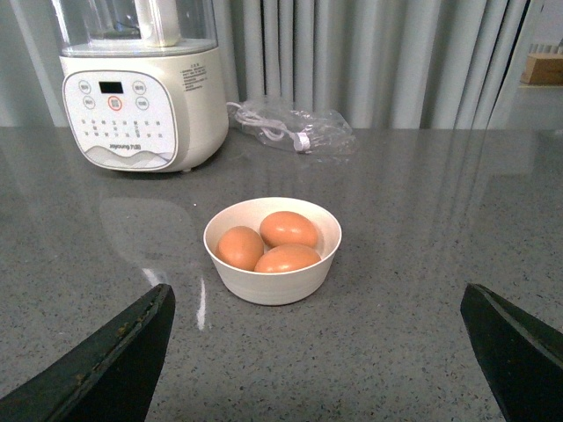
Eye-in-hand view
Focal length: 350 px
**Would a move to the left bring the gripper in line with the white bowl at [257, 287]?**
yes

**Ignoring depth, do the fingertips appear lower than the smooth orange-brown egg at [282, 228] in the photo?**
yes

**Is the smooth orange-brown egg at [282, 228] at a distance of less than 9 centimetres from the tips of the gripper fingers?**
no

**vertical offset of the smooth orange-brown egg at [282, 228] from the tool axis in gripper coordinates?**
down by 10.4 centimetres

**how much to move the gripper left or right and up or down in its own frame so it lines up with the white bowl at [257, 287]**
left by 2.8 centimetres and down by 11.3 centimetres

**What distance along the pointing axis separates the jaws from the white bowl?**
12.9 centimetres

